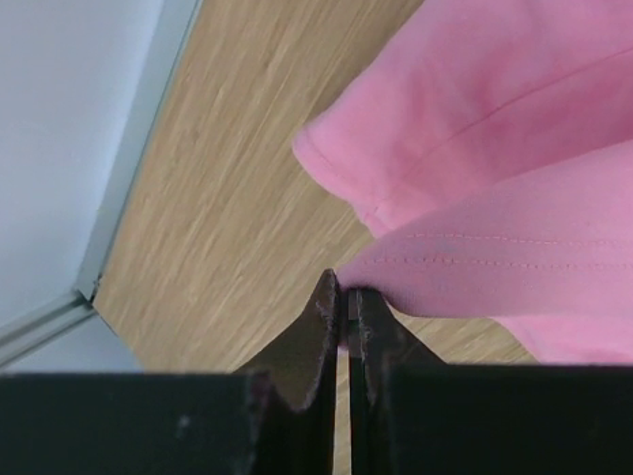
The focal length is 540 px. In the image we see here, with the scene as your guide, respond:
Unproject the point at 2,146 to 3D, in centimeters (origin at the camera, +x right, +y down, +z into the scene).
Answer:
(-19.3, -5.6, 34.0)

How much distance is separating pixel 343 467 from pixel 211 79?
280 mm

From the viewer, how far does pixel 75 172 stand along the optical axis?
419mm

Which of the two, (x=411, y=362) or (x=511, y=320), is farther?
(x=511, y=320)

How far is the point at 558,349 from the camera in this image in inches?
9.53

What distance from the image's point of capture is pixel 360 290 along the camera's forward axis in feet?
0.410

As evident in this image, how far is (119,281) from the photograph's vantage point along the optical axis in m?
0.487

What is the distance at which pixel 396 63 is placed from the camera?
225 mm

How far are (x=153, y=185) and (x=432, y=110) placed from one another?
23.4 centimetres

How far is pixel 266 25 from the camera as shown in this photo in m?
0.274

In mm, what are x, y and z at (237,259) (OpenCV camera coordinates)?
(-53, 14, 371)

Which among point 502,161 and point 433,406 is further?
point 502,161

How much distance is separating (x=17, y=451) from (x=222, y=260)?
35.2 centimetres

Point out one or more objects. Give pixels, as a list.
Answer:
- pink t-shirt (577,251)

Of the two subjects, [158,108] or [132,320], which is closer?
[158,108]

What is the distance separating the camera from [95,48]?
32.7cm

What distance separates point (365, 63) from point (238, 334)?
0.236 metres

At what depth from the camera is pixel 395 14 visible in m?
0.228
